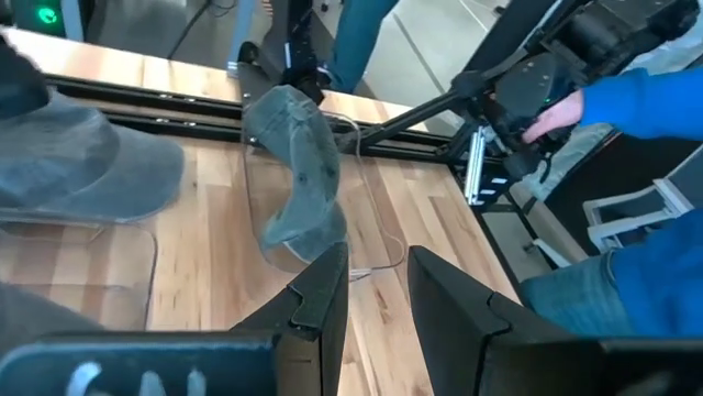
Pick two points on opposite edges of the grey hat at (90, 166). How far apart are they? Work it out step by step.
Actual span: about 13.0 cm
Edges: (88, 217), (94, 107)
Span in pixels = sqrt((94 - 88)^2 + (217 - 107)^2) = 110 px
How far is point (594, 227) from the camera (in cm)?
163.0
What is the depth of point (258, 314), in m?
0.065
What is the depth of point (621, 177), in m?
2.017
